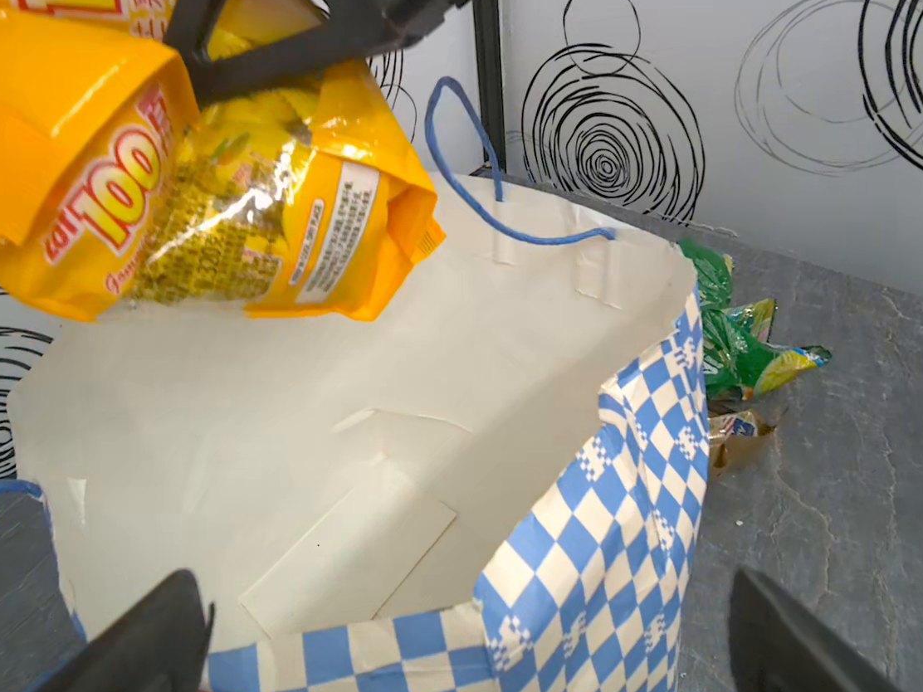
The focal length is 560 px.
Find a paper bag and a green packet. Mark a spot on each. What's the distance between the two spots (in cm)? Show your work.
Paper bag: pixel (421, 487), depth ≈ 41.4 cm
Green packet: pixel (753, 366), depth ≈ 48.3 cm
Difference in the image plane ≈ 29.2 cm
Depth difference = 48.3 - 41.4 = 6.9 cm
Distance = √(difference in the image plane² + depth difference²) = √(29.2² + 6.9²) = 30.0 cm
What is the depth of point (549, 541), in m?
0.15
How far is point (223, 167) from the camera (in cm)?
17.1
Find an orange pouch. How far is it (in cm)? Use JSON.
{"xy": [266, 200], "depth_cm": 17.5}
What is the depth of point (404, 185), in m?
0.20
